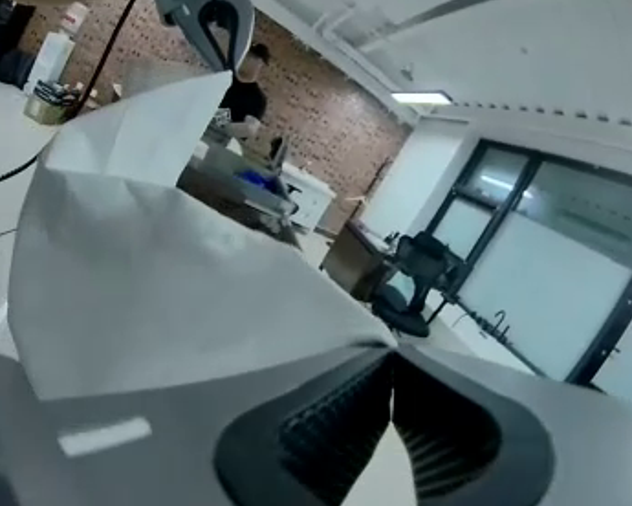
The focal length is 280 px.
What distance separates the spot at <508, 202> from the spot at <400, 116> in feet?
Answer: 8.0 feet
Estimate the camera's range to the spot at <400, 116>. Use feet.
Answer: 13.4 feet
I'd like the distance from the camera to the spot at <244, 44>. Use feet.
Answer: 0.9 feet
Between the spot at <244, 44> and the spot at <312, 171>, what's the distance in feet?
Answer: 13.3 feet
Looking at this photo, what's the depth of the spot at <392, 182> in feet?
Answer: 13.9 feet
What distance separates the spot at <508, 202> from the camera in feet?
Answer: 8.6 feet
